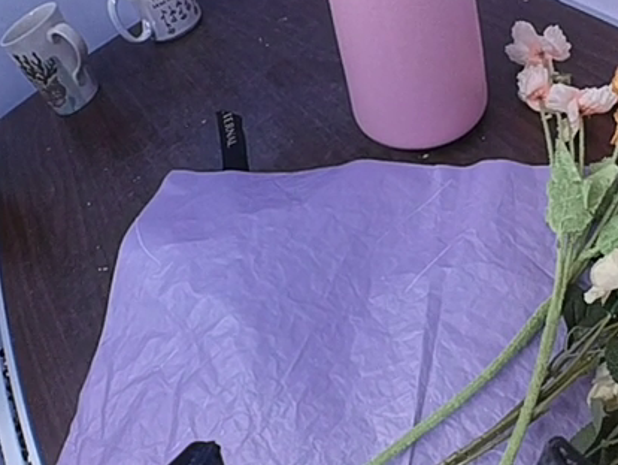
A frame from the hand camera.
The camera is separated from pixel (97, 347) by 40.0 centimetres.
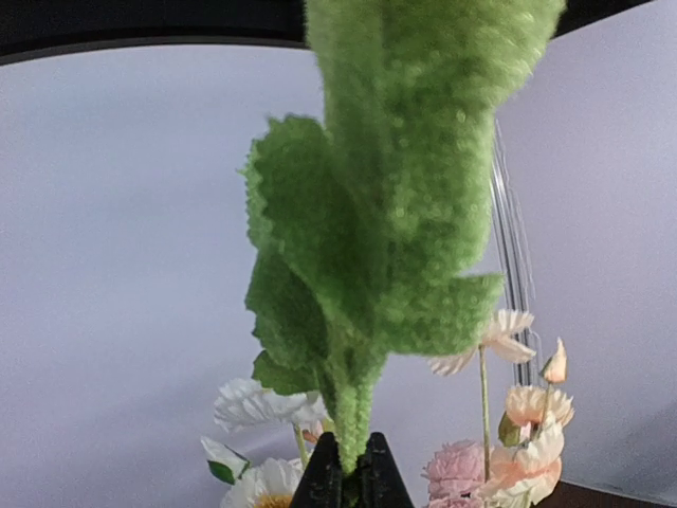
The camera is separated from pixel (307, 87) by 48.3 centimetres.
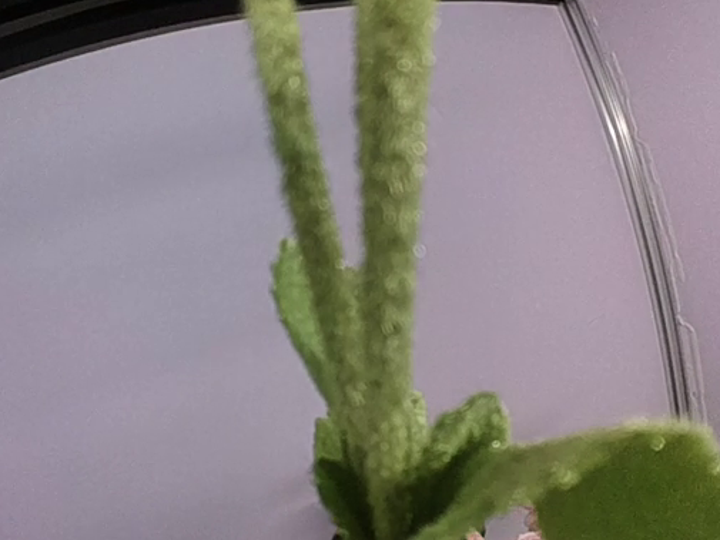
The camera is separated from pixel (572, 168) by 65.2 centimetres.
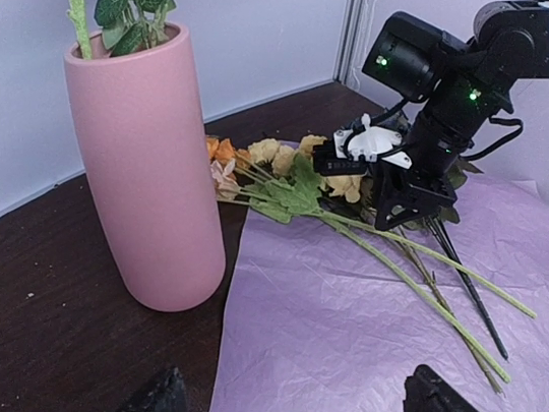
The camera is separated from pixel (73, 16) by 18.0 centimetres.
